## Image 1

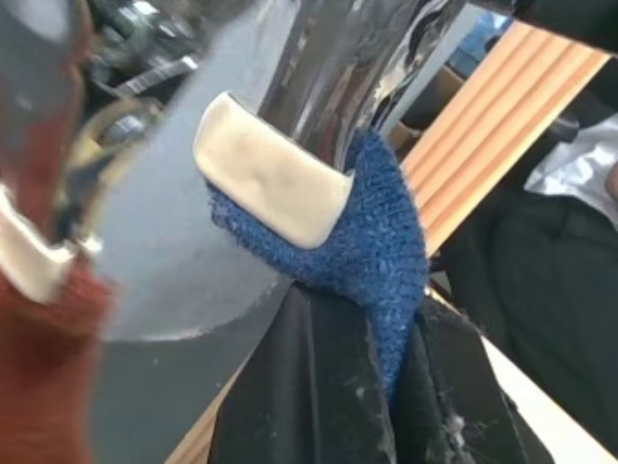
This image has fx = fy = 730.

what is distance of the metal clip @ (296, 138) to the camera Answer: roughly 8.0 centimeters
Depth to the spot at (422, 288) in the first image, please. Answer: roughly 7.8 centimeters
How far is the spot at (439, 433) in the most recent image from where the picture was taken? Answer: roughly 6.6 centimeters
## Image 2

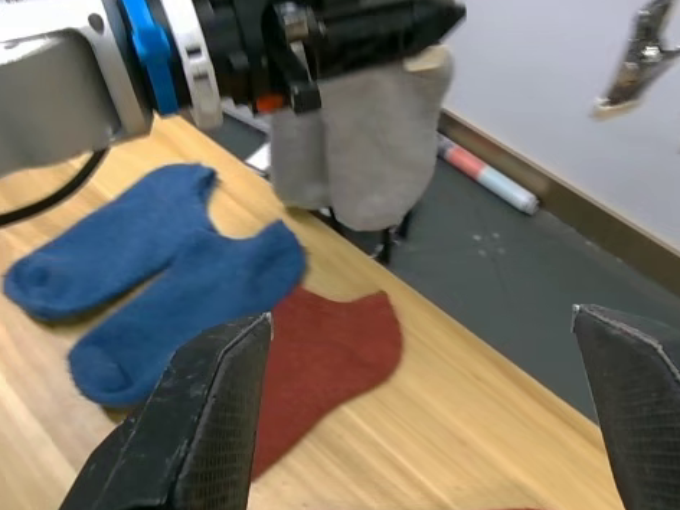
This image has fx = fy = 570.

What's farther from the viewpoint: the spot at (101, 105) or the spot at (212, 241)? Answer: the spot at (212, 241)
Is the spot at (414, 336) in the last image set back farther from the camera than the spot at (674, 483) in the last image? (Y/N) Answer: Y
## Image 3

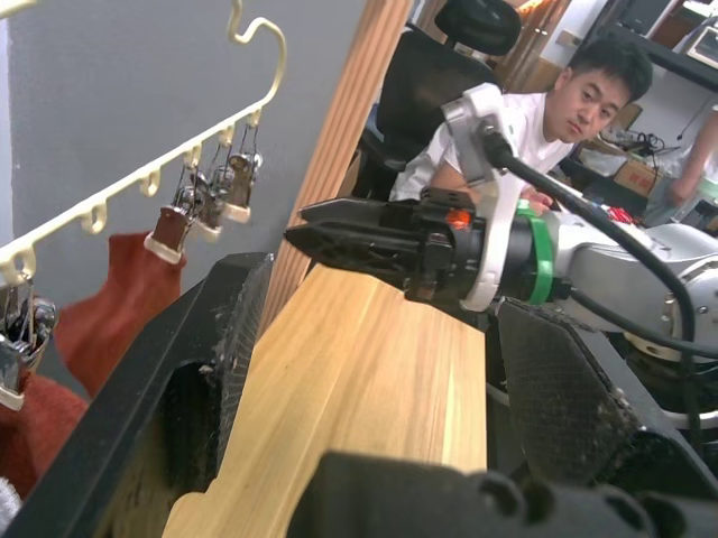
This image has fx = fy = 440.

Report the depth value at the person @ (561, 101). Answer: roughly 99.2 centimeters
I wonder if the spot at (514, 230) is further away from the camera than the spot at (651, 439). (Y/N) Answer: Y
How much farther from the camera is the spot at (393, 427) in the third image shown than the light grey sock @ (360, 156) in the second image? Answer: 6.9 centimeters
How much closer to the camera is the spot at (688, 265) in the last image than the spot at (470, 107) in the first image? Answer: 16.3 centimeters
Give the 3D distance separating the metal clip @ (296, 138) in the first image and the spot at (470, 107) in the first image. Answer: roughly 31.5 centimeters
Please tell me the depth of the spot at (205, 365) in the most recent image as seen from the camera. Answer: roughly 6.2 centimeters
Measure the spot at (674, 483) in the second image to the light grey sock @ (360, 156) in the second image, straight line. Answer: roughly 36.4 centimeters
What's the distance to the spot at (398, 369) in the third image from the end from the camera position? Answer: roughly 7.5 centimeters
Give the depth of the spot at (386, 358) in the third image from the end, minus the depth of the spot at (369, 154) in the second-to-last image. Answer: -34.0 centimeters
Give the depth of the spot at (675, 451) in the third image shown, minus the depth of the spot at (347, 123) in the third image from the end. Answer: -2.0 centimeters
